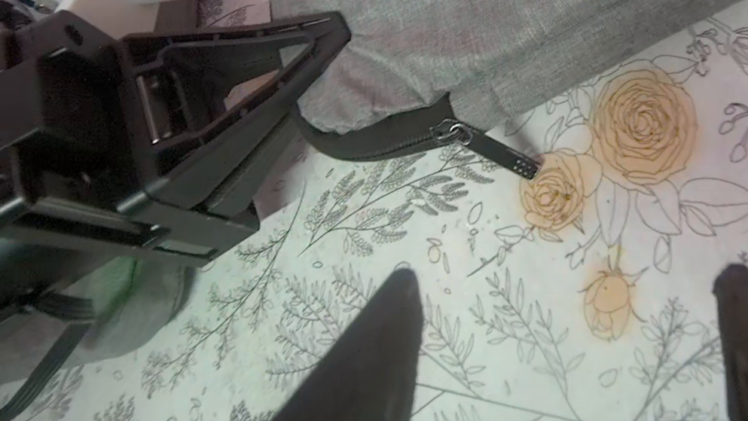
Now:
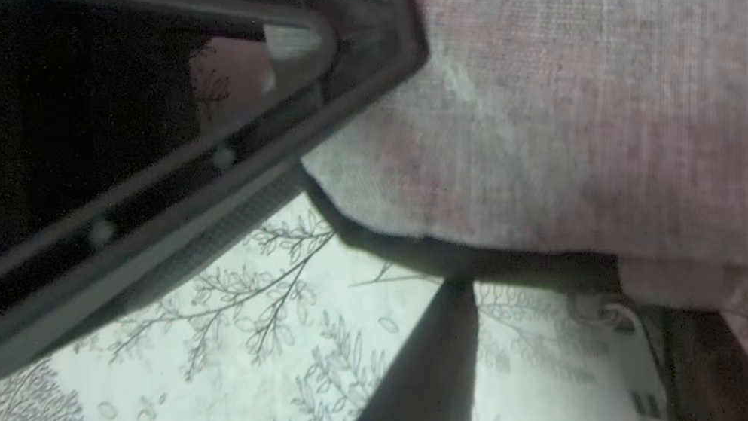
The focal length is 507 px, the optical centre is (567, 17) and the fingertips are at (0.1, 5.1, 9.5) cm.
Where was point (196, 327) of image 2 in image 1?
[221, 332]
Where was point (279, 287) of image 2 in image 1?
[263, 279]
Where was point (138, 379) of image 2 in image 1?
[188, 388]
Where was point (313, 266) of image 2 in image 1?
[279, 256]
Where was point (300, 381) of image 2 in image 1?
[278, 326]
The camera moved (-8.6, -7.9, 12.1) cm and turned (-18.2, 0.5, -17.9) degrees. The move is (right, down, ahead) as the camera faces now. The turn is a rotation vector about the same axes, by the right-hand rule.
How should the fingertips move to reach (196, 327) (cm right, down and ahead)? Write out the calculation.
Match in image 1: (221, 332)
Lens distortion: small
Without the rotation = (221, 332) rotated by (18.2, -0.5, 17.9) degrees = (200, 39)
Disparity in y = 39 - 327 = -288 px
Pixels from centre = 39 - 17 = 22 px
Depth = (focal length * move down - pixels from centre * move ahead) / disparity = (507 * (-7.9) - 22 * 12.1) / (-288) = (-4005.3 - 266.2) / (-288) = -4271.5 / (-288) = 14.8 cm
Right of the camera ~ -10.8 cm
Down from the camera ~ 8.4 cm
Offset = (right, down, depth) - fingertips = (-10.8, 8.4, 14.8) - (0.1, 5.1, 9.5) = (-10.9, 3.3, 5.3) cm
Between the fingers? no
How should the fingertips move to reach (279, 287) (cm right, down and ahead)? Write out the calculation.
Match in image 1: (263, 279)
Lens distortion: small
Without the rotation = (263, 279) rotated by (18.2, -0.5, 17.9) degrees = (243, 6)
Disparity in y = 6 - 287 = -281 px
Pixels from centre = 6 - 17 = -11 px
Depth = (focal length * move down - pixels from centre * move ahead) / disparity = (507 * (-7.9) - (-11) * 12.1) / (-281) = (-4005.3 - (-133.1)) / (-281) = -3872.2 / (-281) = 13.8 cm
Right of the camera ~ -7.9 cm
Down from the camera ~ 6.9 cm
Offset = (right, down, depth) - fingertips = (-7.9, 6.9, 13.8) - (0.1, 5.1, 9.5) = (-8.0, 1.8, 4.3) cm
Between the fingers? no
